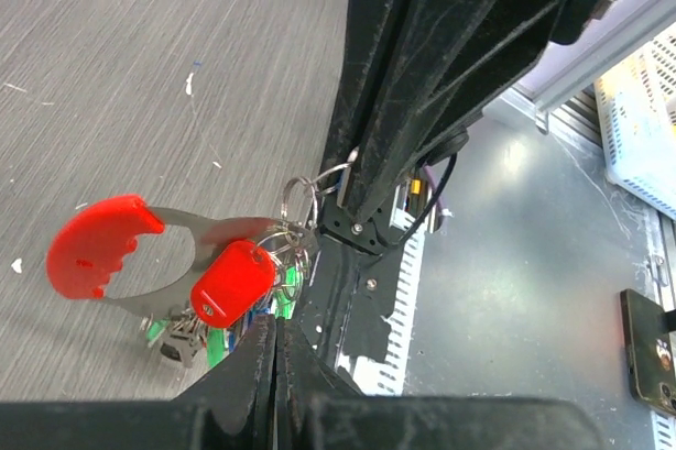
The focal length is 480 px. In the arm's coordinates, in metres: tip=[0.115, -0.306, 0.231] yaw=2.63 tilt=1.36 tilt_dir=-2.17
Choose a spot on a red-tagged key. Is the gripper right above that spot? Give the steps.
Red-tagged key: at (232, 281)
Spot straight below the gripper: (155, 424)
Gap right in the image ~ -0.005 m (measured parallel to the ground, though from here the point appears right of the landing spot)
Gap up in the image ~ 0.026 m
Image right, in the arm's axes = (cos(yaw), sin(yaw)) = (cos(2.63), sin(2.63)) = (-0.872, 0.490)
Image up, in the arm's axes = (-sin(yaw), cos(yaw)) = (-0.490, -0.872)
Move = gap right * image right + gap up * image up = -0.005 * (-0.872, 0.490) + 0.026 * (-0.490, -0.872) = (-0.008, -0.025) m
Goal = tip + move = (0.115, -0.306) + (-0.008, -0.025) = (0.107, -0.331) m
Length of the move = sqrt((-0.008)**2 + (-0.025)**2) = 0.026 m
Lined up (within 0.02 m)? 0.026 >= 0.02, so no
